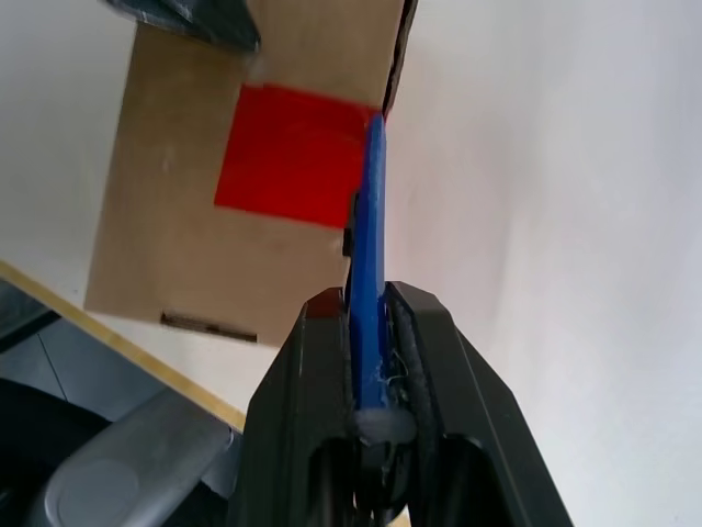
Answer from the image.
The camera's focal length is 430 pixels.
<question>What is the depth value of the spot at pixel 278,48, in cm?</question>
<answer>12.6 cm or so.</answer>
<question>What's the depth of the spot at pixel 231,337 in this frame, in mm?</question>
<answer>About 127 mm from the camera.</answer>
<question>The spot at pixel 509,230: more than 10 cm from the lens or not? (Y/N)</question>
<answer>Y.</answer>
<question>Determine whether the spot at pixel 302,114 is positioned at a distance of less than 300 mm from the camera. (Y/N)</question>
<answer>Y.</answer>
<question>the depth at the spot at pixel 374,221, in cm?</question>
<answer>It's 9.8 cm away.</answer>
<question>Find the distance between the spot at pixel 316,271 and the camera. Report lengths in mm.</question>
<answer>Looks like 127 mm.</answer>
